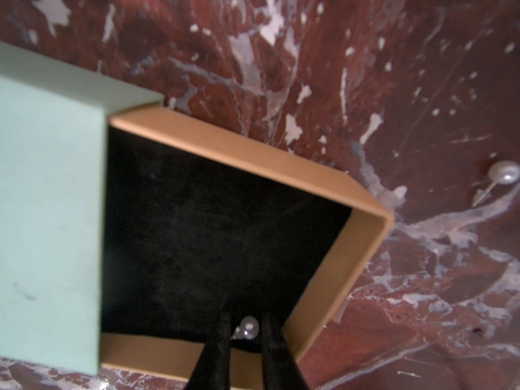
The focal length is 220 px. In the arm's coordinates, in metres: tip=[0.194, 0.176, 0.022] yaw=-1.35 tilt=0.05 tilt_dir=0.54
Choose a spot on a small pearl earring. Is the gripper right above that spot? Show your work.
Small pearl earring: at (249, 327)
Going straight down, the gripper lands at: (246, 321)
Error right in the image ≈ 0.001 m
Error up in the image ≈ 0.001 m
Image right, in the arm's axes = (cos(yaw), sin(yaw)) = (cos(-1.35), sin(-1.35)) = (0.219, -0.976)
Image up, in the arm's axes = (-sin(yaw), cos(yaw)) = (0.976, 0.219)
Move = error right · image right + error up · image up = 0.001 · (0.219, -0.976) + 0.001 · (0.976, 0.219) = (0.001, -0.001) m
Goal = tip + move = (0.194, 0.176) + (0.001, -0.001) = (0.195, 0.175) m
Distance to move = √(0.001² + (-0.001)²) = 0.001 m
Lined up (within 0.02 m)? 0.001 < 0.02, so yes
